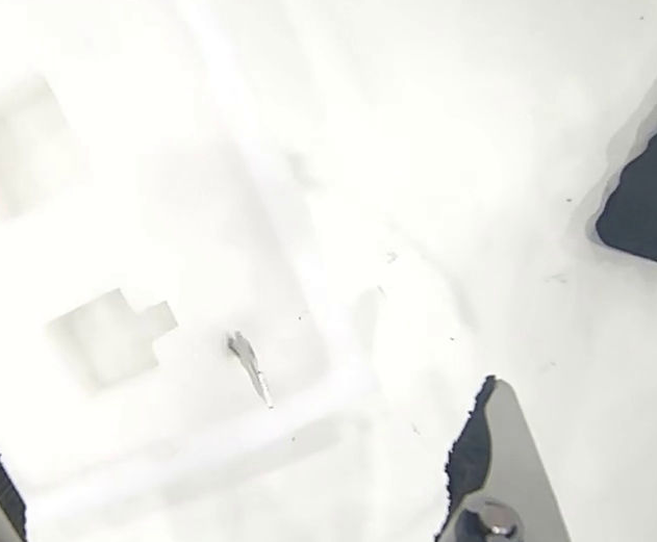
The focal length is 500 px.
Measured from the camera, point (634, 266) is 25.8 centimetres away.
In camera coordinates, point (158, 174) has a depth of 20.2 centimetres.
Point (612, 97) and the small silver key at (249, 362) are 19.6 centimetres apart.
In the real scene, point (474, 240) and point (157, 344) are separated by 15.3 centimetres, point to point.
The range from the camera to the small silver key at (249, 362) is 21.0 centimetres.
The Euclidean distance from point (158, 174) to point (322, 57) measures 9.2 centimetres.
